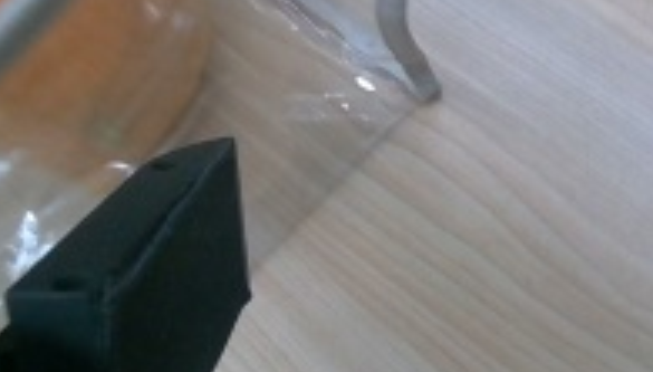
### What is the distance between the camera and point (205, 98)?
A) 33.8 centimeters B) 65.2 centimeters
A

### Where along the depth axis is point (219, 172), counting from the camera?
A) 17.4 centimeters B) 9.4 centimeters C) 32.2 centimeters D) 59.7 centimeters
B

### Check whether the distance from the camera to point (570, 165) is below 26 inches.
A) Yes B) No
A

